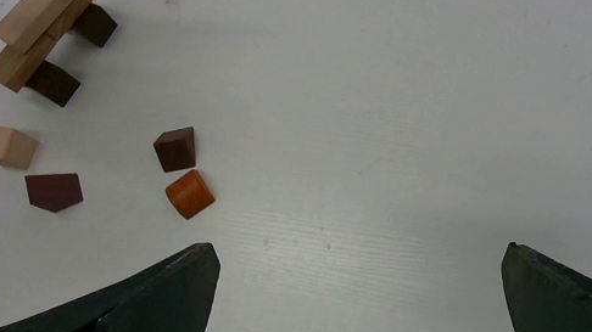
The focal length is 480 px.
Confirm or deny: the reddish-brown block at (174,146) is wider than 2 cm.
Yep
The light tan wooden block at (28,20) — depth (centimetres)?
About 42.0 cm
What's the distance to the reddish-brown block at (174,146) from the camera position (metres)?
About 0.413 m
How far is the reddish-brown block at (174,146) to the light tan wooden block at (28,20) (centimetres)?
About 17.6 cm
